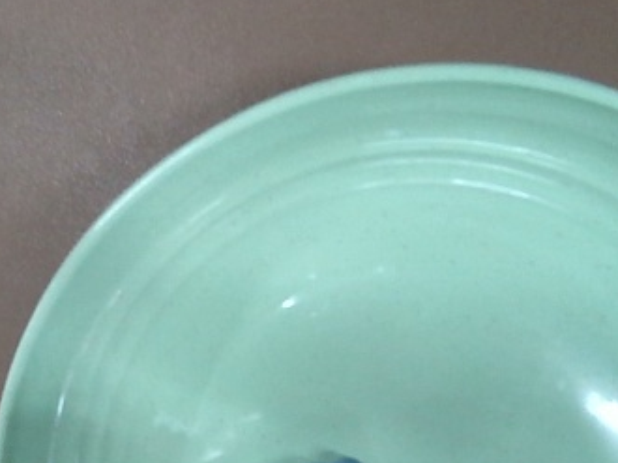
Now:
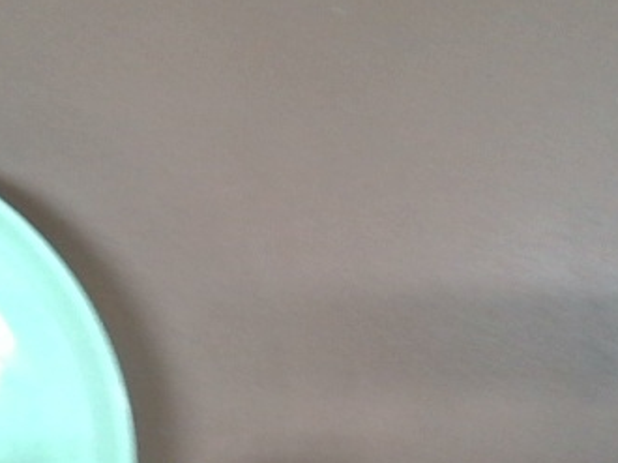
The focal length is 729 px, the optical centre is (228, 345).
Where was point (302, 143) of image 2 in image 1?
out of view
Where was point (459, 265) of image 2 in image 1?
out of view
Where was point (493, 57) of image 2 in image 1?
out of view
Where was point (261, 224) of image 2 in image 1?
out of view
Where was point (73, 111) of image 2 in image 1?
out of view
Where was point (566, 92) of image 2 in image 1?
out of view
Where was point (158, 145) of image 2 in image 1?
out of view
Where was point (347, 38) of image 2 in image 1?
out of view
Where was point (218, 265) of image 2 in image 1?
out of view
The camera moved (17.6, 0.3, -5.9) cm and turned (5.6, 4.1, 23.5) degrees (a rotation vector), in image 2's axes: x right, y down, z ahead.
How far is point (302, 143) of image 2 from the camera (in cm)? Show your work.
Match in image 1: out of view, so can't triangulate
Depth ~ 23.5 cm
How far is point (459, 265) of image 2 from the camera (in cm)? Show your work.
Match in image 1: out of view, so can't triangulate
Depth ~ 23.5 cm
